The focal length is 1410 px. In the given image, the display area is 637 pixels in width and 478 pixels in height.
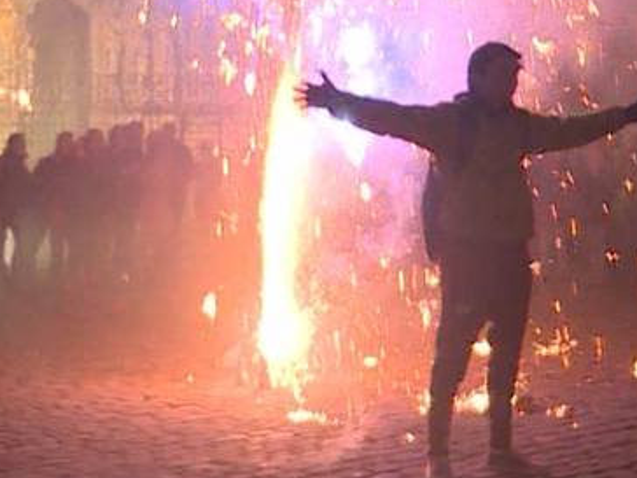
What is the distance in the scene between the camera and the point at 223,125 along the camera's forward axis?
79.0ft

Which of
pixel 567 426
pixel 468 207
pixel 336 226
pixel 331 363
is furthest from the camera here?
pixel 336 226

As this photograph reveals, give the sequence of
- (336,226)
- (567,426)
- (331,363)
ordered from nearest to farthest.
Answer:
(567,426), (331,363), (336,226)

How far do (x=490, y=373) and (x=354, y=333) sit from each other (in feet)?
12.7

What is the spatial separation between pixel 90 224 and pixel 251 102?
10.1 metres

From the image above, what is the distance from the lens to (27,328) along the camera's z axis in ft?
33.6

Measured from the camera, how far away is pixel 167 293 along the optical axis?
12228 millimetres

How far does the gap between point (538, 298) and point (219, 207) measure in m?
4.75

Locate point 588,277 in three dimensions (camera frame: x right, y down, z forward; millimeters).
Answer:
(2421, 340, 12741)

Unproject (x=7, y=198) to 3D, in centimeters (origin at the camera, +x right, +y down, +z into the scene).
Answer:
(-304, -40, 1384)

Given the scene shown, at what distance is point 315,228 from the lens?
13.1 m

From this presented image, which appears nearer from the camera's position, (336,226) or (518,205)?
(518,205)

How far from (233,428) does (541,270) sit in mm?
6805

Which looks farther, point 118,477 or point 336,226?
point 336,226

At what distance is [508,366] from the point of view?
557cm

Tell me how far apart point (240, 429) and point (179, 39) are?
62.3ft

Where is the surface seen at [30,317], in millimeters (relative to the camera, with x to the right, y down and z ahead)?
(-2199, 598, 10852)

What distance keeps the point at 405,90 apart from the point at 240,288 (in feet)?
11.6

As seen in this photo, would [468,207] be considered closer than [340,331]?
Yes

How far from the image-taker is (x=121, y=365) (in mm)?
8529

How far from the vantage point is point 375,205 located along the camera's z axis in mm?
13482

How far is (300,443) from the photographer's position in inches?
243

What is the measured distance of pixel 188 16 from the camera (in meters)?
24.5
